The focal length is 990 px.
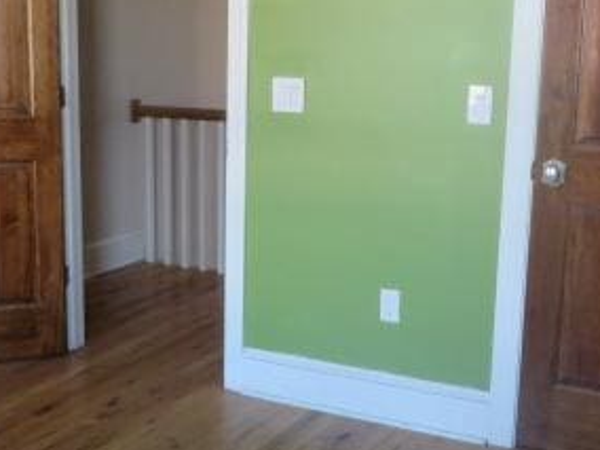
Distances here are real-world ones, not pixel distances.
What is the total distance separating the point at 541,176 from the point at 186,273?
9.10 feet

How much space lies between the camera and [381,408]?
3.59 meters

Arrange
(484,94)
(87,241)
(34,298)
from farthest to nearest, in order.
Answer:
1. (87,241)
2. (34,298)
3. (484,94)

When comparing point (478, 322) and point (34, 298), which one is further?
point (34, 298)

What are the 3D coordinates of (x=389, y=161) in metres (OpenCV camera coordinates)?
(0.30, -0.22, 3.42)

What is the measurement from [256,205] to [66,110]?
3.11ft

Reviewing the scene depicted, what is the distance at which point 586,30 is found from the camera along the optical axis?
10.2 ft

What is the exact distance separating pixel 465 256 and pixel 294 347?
757 millimetres

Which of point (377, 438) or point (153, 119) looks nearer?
point (377, 438)

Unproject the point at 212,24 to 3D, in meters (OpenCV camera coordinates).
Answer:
(-0.52, -1.19, 5.84)

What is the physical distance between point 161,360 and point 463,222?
58.5 inches

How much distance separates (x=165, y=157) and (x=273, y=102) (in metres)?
2.23

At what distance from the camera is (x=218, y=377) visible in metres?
3.96

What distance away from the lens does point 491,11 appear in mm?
3188

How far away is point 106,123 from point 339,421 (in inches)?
101

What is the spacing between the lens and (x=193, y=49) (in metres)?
5.87

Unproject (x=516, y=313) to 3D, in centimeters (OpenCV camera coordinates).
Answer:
(70, 29, 333)

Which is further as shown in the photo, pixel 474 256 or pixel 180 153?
pixel 180 153

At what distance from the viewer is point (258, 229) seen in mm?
3691

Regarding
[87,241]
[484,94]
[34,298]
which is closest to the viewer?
[484,94]

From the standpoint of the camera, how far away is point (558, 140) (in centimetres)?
320

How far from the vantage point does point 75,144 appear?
4.09m

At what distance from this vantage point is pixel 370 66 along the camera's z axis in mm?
3389
